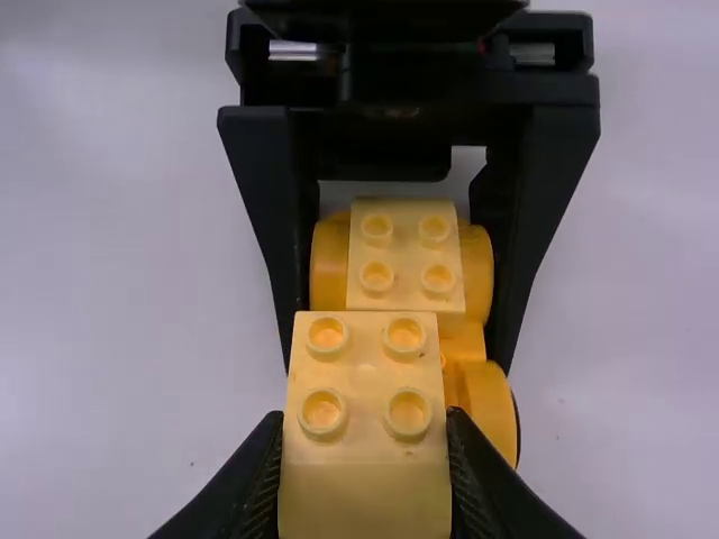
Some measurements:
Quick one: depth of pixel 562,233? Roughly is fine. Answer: ~0.18 metres
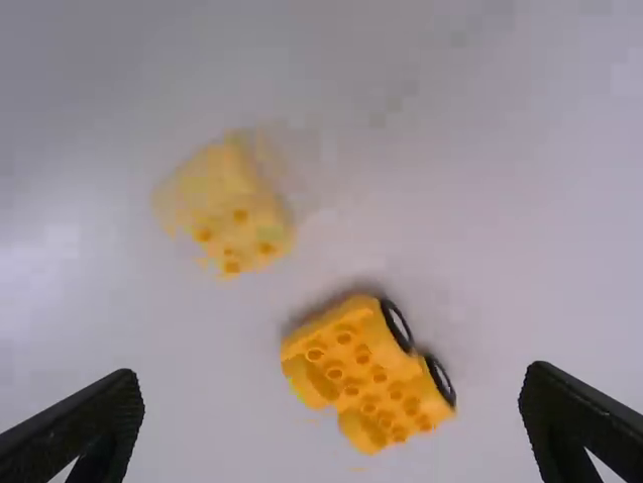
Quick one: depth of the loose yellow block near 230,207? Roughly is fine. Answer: ~0.15 metres
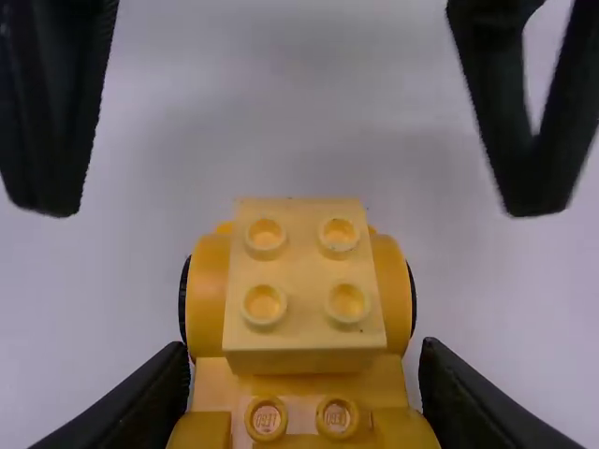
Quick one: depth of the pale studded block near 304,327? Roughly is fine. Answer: ~0.07 metres
